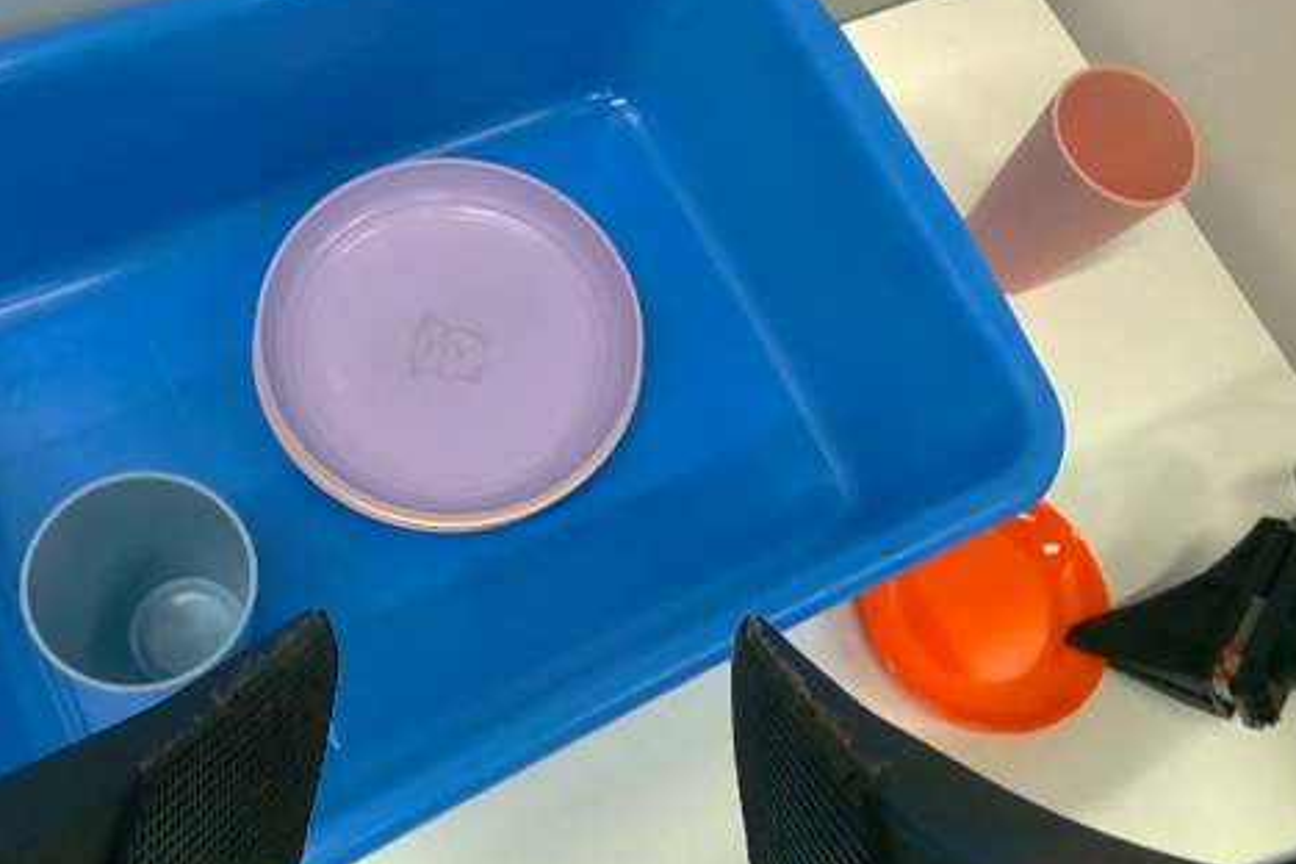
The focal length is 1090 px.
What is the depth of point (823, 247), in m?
0.58
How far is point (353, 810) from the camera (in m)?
0.40
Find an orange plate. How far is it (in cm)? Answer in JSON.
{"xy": [973, 627], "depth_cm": 61.8}
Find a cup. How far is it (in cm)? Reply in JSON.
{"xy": [142, 563], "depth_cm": 50.0}
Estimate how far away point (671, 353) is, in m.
0.63
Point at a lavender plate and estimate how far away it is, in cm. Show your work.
Pixel: (450, 328)
Opposite edges: (253, 344), (641, 344)
Span in the image = 641 − 253 = 388 px
Real span ≈ 20.1 cm
Depth = focal length × real span / span in the image = 1090 × 20.1 / 388 = 56.5 cm
